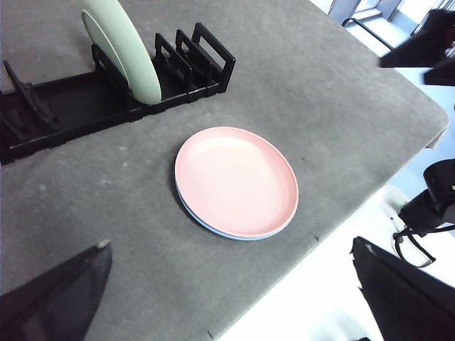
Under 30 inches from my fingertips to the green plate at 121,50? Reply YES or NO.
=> YES
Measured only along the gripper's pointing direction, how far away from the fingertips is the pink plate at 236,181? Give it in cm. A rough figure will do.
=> The pink plate at 236,181 is 38 centimetres ahead.
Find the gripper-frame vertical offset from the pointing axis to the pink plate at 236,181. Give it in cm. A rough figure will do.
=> The TCP, moving up or down in gripper coordinates to center on the pink plate at 236,181, needs to go 13 centimetres down.
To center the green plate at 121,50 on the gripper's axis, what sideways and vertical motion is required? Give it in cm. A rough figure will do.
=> It's 14 centimetres left and 7 centimetres up in the gripper's frame.
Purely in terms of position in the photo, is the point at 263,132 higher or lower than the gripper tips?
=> The point at 263,132 is higher in the photo.
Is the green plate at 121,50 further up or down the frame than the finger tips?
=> In the frame, the green plate at 121,50 appears further up.
